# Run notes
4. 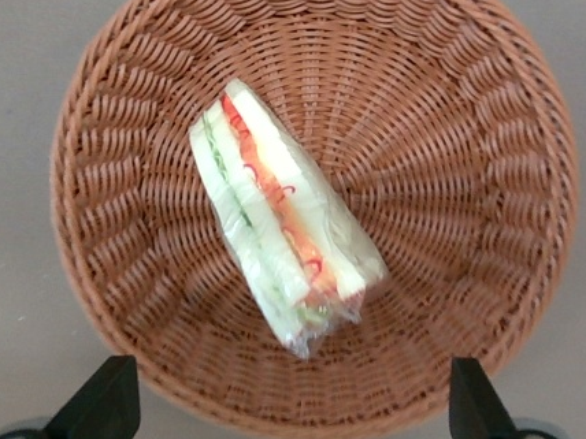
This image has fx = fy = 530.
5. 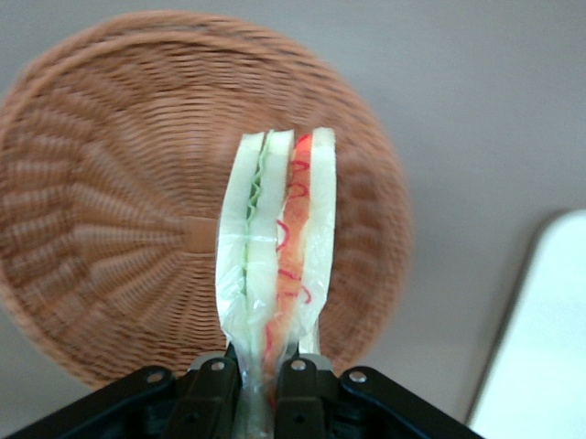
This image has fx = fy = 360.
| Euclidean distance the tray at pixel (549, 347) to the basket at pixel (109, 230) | 40.5 cm |
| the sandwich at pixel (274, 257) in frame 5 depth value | 13.3 cm |
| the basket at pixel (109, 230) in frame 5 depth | 28.5 cm |
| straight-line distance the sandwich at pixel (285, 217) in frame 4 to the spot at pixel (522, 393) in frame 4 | 24.0 cm |
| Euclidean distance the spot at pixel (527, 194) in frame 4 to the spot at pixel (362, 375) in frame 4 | 15.3 cm |
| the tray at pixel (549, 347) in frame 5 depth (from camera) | 33.0 cm |
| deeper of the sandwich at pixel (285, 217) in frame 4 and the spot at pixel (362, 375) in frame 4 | the spot at pixel (362, 375) in frame 4 |
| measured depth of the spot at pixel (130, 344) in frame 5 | 29.8 cm |
